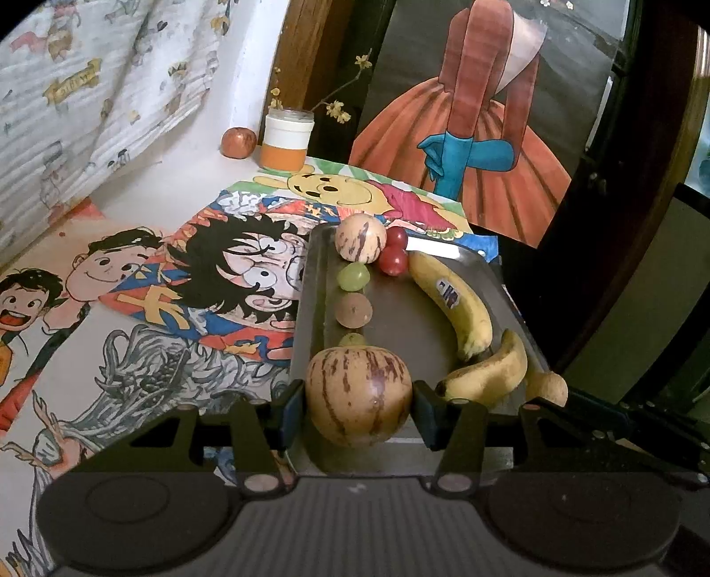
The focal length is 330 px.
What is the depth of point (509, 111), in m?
0.640
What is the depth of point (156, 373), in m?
0.162
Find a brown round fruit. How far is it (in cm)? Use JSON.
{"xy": [352, 310], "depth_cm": 23.6}
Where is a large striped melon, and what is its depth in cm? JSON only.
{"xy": [358, 394], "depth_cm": 12.3}
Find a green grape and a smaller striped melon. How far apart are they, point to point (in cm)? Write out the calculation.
Green grape: pixel (353, 275), depth ~ 27.4 cm
Smaller striped melon: pixel (360, 242), depth ~ 30.0 cm
Difference in the image plane ~ 3.5 cm
Depth difference = 30.0 - 27.4 = 2.6 cm
Total distance = sqrt(difference in the image plane**2 + depth difference**2) = sqrt(3.5**2 + 2.6**2) = 4.4 cm
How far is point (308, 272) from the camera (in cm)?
27.0
